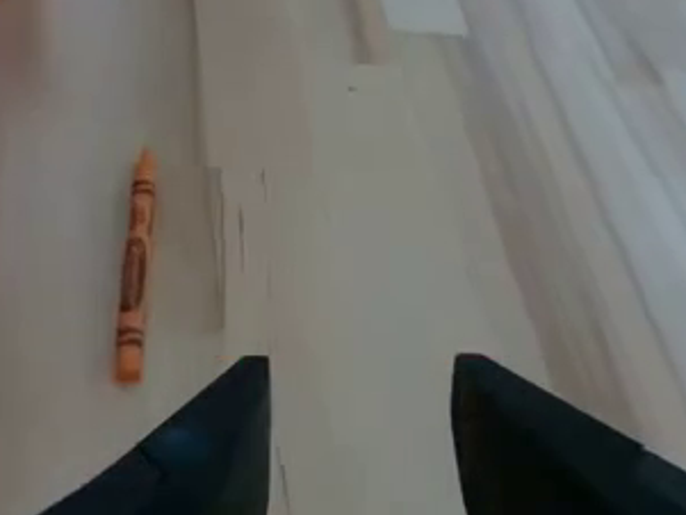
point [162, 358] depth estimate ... 0.230 m
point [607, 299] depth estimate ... 0.288 m
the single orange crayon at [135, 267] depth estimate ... 0.243 m
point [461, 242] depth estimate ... 0.288 m
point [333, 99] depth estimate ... 0.320 m
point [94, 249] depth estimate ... 0.248 m
